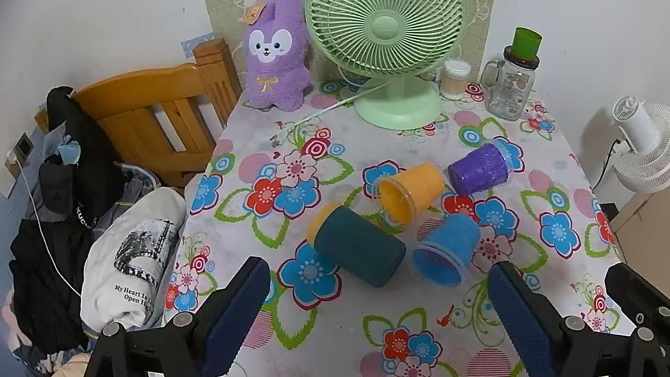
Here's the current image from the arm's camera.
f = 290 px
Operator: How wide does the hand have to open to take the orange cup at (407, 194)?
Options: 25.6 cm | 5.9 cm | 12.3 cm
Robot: 5.9 cm
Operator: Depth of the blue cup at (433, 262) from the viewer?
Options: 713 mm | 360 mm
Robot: 360 mm
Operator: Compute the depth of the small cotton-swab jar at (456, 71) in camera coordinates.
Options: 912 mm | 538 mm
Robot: 538 mm
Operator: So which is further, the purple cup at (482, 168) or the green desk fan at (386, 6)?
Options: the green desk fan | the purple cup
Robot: the purple cup
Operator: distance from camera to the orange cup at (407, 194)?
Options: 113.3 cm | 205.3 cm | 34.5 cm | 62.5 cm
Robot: 34.5 cm
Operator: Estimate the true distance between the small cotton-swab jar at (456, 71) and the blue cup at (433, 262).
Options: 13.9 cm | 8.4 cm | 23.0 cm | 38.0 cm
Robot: 38.0 cm
